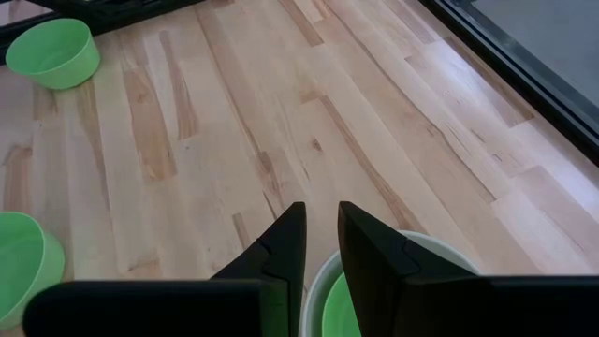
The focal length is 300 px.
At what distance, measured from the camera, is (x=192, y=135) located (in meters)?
0.406

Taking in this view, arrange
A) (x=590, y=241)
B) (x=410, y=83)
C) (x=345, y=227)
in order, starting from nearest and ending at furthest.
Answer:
1. (x=345, y=227)
2. (x=590, y=241)
3. (x=410, y=83)

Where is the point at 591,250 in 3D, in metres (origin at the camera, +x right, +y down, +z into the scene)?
(0.296, 0.084, 0.304)

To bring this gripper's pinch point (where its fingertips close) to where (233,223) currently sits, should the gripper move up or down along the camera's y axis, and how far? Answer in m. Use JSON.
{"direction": "down", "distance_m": 0.044}

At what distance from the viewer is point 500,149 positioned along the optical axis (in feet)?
1.197

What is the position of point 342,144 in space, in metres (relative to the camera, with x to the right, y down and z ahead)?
(0.055, -0.029, 0.384)

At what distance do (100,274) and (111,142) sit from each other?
17.5cm

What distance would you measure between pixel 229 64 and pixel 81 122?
0.227 metres

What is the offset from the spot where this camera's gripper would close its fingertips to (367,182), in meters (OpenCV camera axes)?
(0.071, -0.001, 0.248)

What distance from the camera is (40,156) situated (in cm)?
40.6

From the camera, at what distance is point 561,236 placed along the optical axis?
31.2cm

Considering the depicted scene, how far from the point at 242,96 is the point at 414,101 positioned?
23.6 cm

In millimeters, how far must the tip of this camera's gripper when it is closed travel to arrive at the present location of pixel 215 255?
252

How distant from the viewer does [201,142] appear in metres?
0.399

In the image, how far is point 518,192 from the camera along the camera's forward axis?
1.109 feet

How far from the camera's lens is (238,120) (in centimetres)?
41.3

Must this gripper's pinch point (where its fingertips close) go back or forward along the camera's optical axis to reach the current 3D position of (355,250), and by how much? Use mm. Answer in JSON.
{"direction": "back", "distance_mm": 25}

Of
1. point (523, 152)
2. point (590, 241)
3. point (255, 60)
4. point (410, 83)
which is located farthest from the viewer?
point (255, 60)

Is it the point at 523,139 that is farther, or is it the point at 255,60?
the point at 255,60

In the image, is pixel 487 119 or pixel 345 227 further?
pixel 487 119

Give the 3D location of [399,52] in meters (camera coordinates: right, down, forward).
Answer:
(0.152, -0.171, 0.454)

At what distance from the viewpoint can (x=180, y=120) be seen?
42.0 centimetres

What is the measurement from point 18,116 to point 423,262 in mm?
588

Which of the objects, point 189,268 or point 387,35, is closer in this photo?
point 189,268

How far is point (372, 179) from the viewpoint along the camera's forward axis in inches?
14.11

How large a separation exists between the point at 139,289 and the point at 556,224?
409mm

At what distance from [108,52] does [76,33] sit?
1.87 inches
